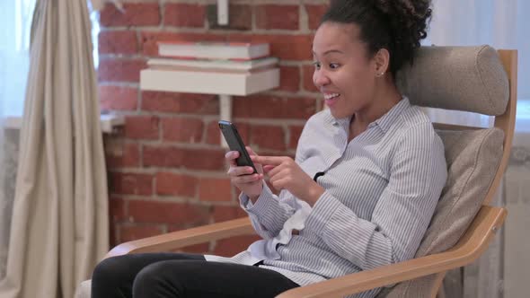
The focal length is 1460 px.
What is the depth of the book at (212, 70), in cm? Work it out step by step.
Edge pixels: (147, 68), (274, 68)
Actual size ≈ 35.7 cm
Size in the image = 274 − 147 = 127 px
Depth = focal length × actual size ÷ size in the image = 1460 × 35.7 ÷ 127 = 410.4 cm
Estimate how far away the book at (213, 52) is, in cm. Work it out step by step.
Edge pixels: (157, 49), (270, 52)
Actual size ≈ 31.3 cm
Size in the image = √((270 − 157)² + (52 − 49)²) = 113 px
Depth = focal length × actual size ÷ size in the image = 1460 × 31.3 ÷ 113 = 404.4 cm
